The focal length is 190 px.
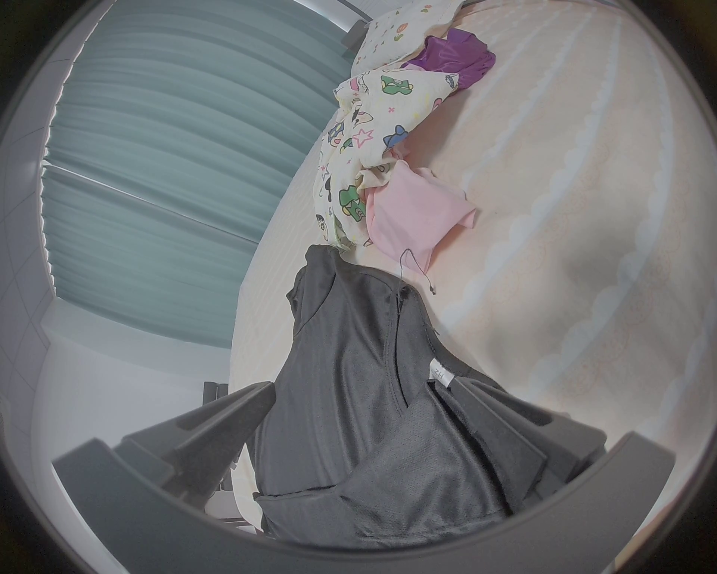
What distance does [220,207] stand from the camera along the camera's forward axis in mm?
1179

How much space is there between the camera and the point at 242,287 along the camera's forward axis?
1.220 meters

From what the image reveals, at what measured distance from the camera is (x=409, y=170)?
6.13 inches

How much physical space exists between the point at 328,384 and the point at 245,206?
148.3 cm

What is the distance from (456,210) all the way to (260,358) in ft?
1.807

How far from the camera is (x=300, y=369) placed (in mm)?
289

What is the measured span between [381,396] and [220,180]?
5.169ft

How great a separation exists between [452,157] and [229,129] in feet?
4.796

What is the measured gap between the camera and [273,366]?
39.2 cm

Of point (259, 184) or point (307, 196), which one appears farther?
point (259, 184)

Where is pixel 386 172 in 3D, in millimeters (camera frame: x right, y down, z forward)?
(30, -121, 188)

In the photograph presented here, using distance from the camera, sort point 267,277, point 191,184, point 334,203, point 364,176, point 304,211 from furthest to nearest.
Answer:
point 191,184
point 267,277
point 304,211
point 334,203
point 364,176

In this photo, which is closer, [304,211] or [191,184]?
[304,211]

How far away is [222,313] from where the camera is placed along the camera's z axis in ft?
5.865

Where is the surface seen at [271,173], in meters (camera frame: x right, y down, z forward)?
(-0.610, -0.791, 1.174)

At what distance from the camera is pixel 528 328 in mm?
98

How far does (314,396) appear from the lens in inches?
9.47

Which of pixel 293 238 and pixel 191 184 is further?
pixel 191 184

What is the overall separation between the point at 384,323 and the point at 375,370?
0.047 meters

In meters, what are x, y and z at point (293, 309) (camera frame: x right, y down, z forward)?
(-0.118, 0.041, 0.341)

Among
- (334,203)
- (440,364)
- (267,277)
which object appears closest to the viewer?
(440,364)

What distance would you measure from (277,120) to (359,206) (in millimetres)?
1366

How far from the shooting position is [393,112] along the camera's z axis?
0.164 meters
